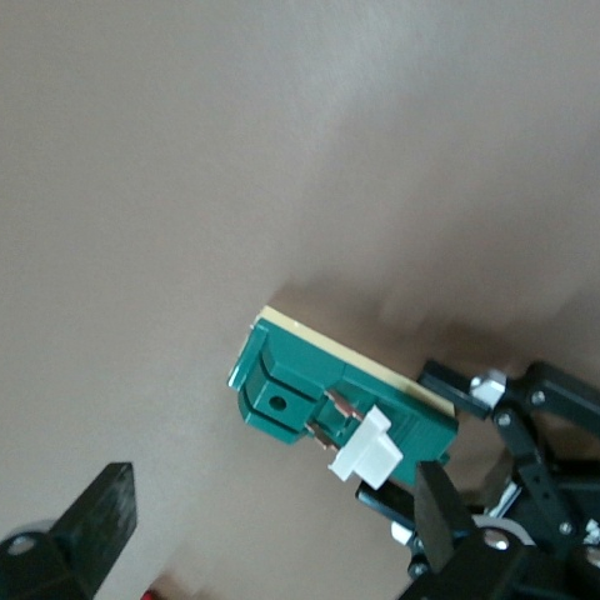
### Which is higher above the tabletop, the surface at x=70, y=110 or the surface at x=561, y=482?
The surface at x=561, y=482.

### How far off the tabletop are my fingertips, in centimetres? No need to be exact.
Around 11 cm.

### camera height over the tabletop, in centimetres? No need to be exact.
Around 24 cm.

